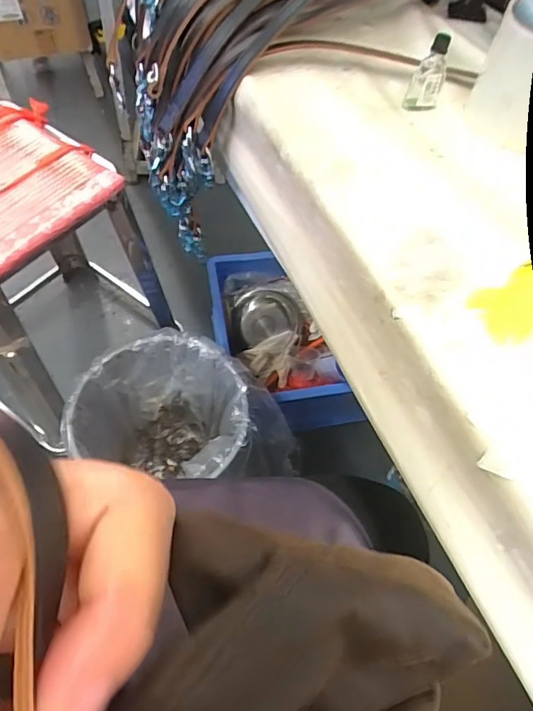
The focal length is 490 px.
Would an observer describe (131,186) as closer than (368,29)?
No

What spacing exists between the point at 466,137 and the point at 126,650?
365 mm

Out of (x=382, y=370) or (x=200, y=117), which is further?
(x=200, y=117)

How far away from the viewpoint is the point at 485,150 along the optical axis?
335 mm

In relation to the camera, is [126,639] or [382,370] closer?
[126,639]

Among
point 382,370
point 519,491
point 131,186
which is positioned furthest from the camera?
point 131,186

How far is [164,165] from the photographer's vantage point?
1.506 feet

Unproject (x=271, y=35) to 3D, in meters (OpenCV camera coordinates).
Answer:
(0.004, -0.239, 0.366)

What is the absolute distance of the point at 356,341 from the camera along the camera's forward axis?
0.31m

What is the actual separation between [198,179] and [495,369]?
326 millimetres

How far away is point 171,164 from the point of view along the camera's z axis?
1.492ft

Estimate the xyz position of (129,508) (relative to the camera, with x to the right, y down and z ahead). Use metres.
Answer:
(-0.030, 0.033, 0.107)

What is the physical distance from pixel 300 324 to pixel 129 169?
2.308 feet

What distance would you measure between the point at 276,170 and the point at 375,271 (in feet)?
0.41

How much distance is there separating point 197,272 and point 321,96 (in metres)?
0.95

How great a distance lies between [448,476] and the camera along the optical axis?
0.873 ft

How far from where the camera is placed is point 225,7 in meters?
0.39

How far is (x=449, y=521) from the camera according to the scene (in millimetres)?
270

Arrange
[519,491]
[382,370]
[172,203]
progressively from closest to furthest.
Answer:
[519,491] → [382,370] → [172,203]

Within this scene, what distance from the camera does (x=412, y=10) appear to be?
447mm

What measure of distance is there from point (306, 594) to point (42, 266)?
115.7 centimetres

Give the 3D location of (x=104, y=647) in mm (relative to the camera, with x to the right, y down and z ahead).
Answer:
(-29, 53, 88)

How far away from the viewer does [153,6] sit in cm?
46.2
